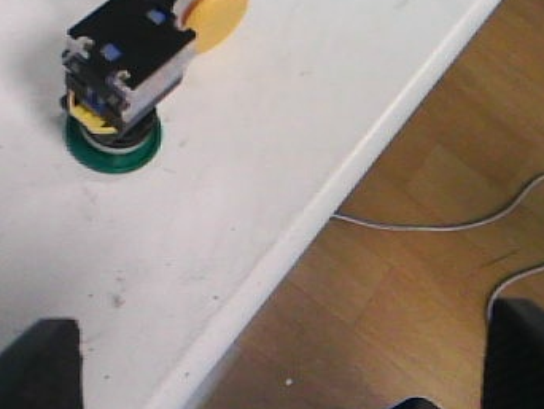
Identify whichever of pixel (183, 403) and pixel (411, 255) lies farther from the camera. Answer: pixel (411, 255)
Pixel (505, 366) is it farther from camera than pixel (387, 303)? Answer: nope
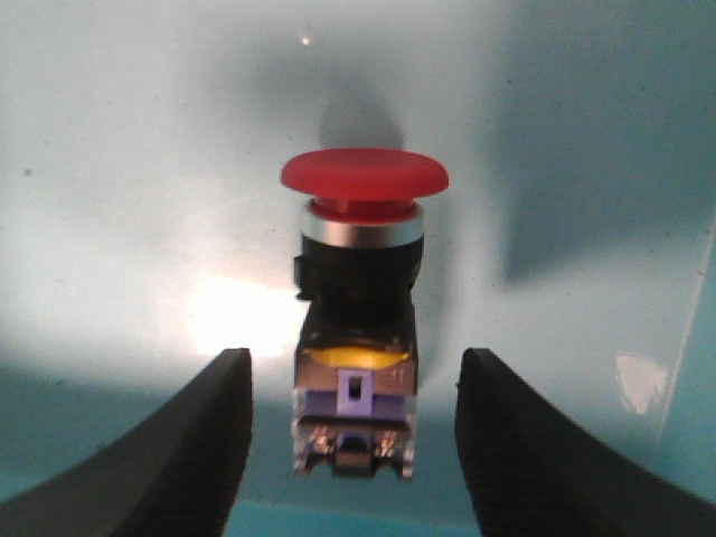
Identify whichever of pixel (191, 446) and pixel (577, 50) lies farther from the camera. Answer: pixel (577, 50)
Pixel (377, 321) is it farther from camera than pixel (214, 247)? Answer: nope
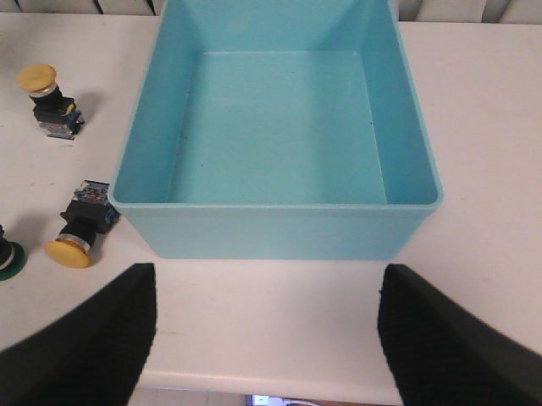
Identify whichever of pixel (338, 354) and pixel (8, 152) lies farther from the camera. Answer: pixel (8, 152)
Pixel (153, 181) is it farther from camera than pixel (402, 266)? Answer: yep
